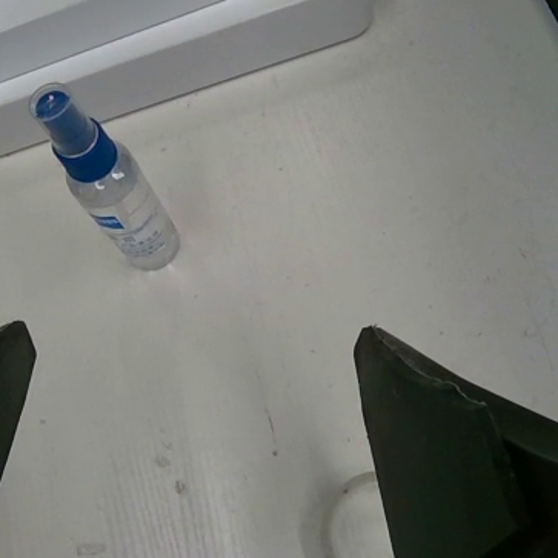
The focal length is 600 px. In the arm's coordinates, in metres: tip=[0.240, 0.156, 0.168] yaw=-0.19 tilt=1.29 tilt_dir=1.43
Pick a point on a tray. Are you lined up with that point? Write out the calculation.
Tray: at (142, 5)
Going straight down, the gripper lands at: (256, 433)
Offset right in the image ≈ -0.063 m
Offset up in the image ≈ 0.256 m
Image right, in the arm's axes = (cos(yaw), sin(yaw)) = (cos(-0.19), sin(-0.19)) = (0.982, -0.189)
Image up, in the arm's axes = (-sin(yaw), cos(yaw)) = (0.189, 0.982)
Move = offset right · image right + offset up · image up = -0.063 · (0.982, -0.189) + 0.256 · (0.189, 0.982) = (-0.013, 0.263) m
Goal = tip + move = (0.240, 0.156) + (-0.013, 0.263) = (0.227, 0.419) m
Length of the move = √((-0.013)² + 0.263²) = 0.263 m
Lined up (within 0.02 m)? 0.263 ≥ 0.02, so no
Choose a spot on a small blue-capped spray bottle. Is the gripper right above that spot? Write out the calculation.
Small blue-capped spray bottle: at (111, 180)
Going straight down, the gripper lands at: (256, 433)
Offset right in the image ≈ -0.050 m
Offset up in the image ≈ 0.091 m
Image right, in the arm's axes = (cos(yaw), sin(yaw)) = (cos(-0.19), sin(-0.19)) = (0.982, -0.189)
Image up, in the arm's axes = (-sin(yaw), cos(yaw)) = (0.189, 0.982)
Move = offset right · image right + offset up · image up = -0.050 · (0.982, -0.189) + 0.091 · (0.189, 0.982) = (-0.032, 0.099) m
Goal = tip + move = (0.240, 0.156) + (-0.032, 0.099) = (0.208, 0.255) m
Length of the move = √((-0.032)² + 0.099²) = 0.104 m
Lined up (within 0.02 m)? 0.104 ≥ 0.02, so no
